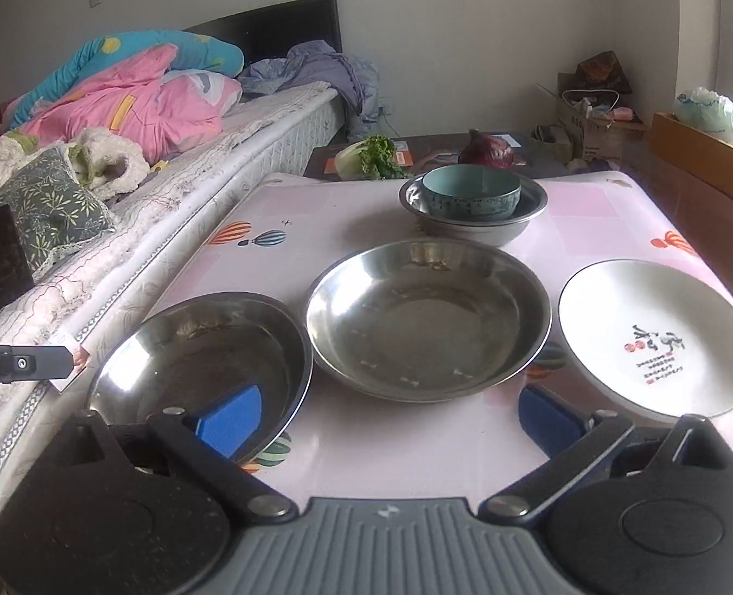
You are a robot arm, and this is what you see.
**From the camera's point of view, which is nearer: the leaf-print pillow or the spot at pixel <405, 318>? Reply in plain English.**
The spot at pixel <405, 318> is nearer.

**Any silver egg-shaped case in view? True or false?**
false

